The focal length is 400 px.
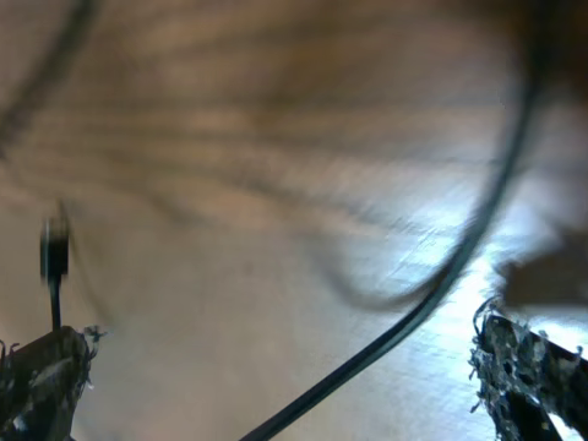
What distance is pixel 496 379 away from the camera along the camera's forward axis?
9.3 centimetres

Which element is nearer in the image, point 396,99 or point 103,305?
point 396,99

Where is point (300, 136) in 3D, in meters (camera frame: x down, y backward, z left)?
(-0.025, -0.117, -0.002)

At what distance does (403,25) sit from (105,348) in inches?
10.35

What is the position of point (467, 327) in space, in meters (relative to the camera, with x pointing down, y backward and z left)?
(0.029, -0.112, -0.047)

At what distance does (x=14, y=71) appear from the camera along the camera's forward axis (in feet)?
0.626

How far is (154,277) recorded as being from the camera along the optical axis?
191 millimetres

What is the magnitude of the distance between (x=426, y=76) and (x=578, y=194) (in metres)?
0.041

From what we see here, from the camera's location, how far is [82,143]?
18.2 cm

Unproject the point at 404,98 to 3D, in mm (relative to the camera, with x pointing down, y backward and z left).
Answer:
(-29, -97, -27)

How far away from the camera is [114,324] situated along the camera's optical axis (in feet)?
0.782

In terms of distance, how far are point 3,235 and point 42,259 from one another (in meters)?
0.083

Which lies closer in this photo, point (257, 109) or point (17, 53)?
point (257, 109)

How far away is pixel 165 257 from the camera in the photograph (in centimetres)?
17.9

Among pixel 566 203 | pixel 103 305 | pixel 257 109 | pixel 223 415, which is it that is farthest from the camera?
pixel 103 305

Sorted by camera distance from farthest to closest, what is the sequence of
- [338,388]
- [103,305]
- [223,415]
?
1. [103,305]
2. [223,415]
3. [338,388]

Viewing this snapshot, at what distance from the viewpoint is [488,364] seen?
0.097 metres

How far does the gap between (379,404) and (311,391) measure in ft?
0.095

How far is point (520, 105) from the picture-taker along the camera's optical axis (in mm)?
86

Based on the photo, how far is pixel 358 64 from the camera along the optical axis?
3.94 inches

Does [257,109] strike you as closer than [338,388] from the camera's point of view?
Yes

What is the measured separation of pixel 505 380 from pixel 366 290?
0.148 feet

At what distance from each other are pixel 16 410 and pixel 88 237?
16.3 cm
